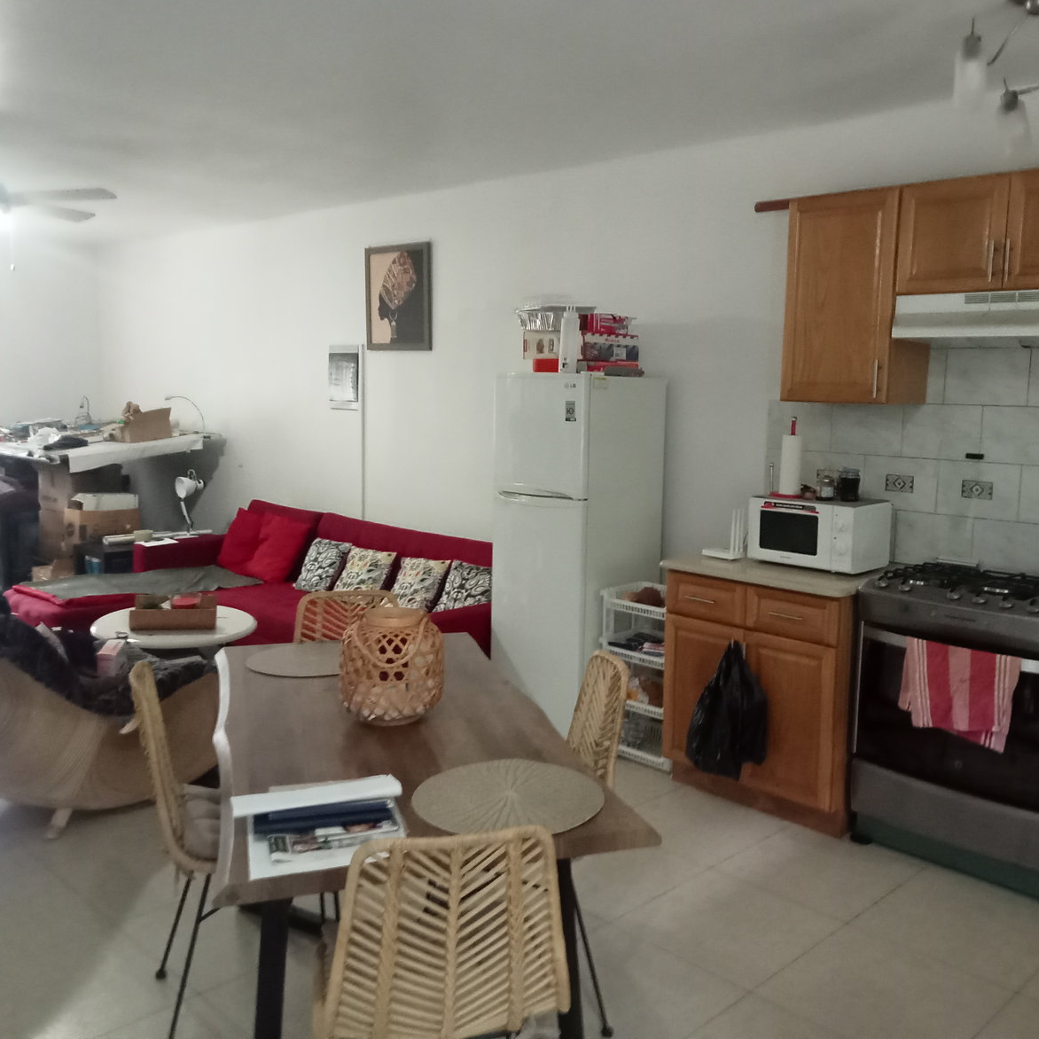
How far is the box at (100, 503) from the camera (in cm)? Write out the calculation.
Edges: (70, 502), (138, 501)
Physical size ≈ 42.9 cm
Apparent size = sqrt((138 - 70)^2 + (502 - 501)^2) = 68 px
Focal length ≈ 1150 px
Depth = focal length * physical size / apparent size = 1150 * 42.9 / 68 = 725.5 cm
